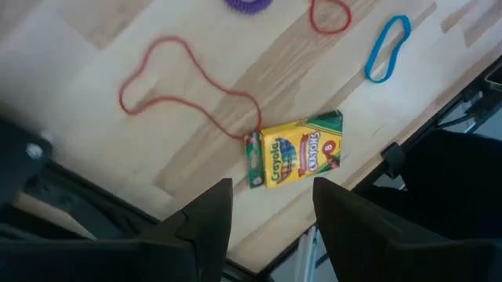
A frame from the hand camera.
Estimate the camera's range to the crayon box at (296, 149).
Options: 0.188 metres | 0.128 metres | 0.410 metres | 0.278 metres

0.278 metres

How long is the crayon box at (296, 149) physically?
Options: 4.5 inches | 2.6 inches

4.5 inches

